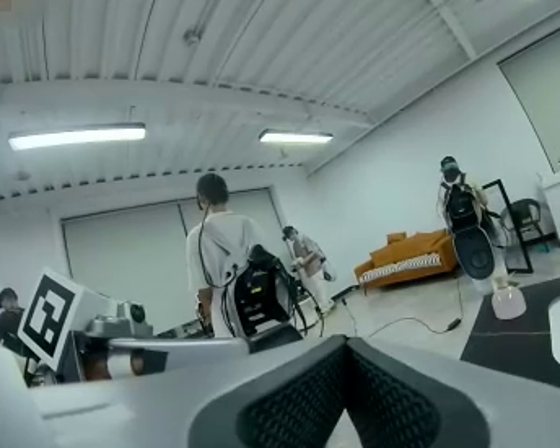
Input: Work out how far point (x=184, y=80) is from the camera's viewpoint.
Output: 6.8 feet from the camera.
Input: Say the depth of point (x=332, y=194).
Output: Somewhere near 16.2 feet.
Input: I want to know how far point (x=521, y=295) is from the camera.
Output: 1.2 feet or so.
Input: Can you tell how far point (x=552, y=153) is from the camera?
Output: 5.8 feet, roughly.
